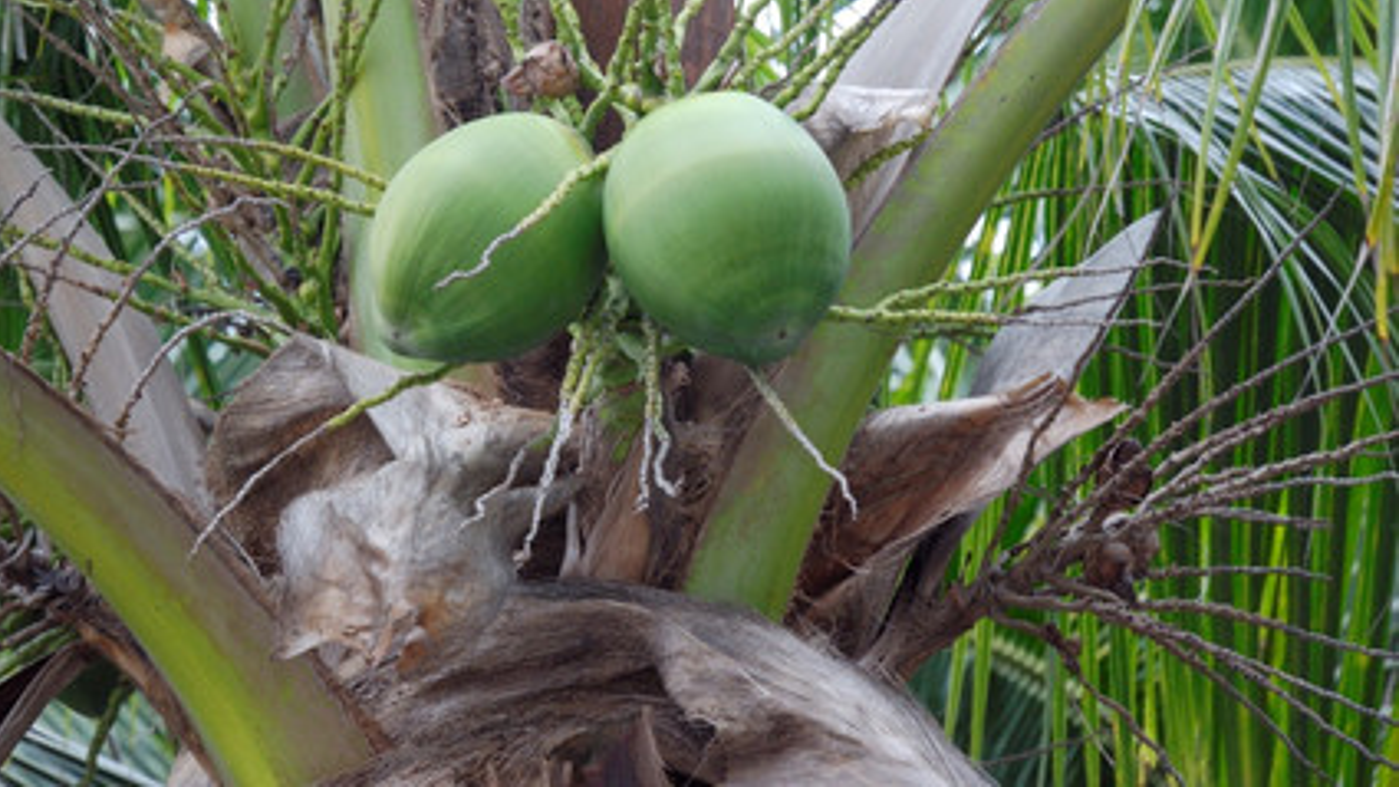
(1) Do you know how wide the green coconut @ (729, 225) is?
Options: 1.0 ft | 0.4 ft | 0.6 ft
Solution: 0.6 ft
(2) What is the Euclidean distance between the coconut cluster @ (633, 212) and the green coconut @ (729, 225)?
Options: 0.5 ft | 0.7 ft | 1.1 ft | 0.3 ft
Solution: 0.3 ft
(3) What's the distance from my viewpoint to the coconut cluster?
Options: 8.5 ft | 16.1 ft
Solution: 8.5 ft
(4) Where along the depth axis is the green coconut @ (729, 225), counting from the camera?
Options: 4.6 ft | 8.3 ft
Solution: 8.3 ft
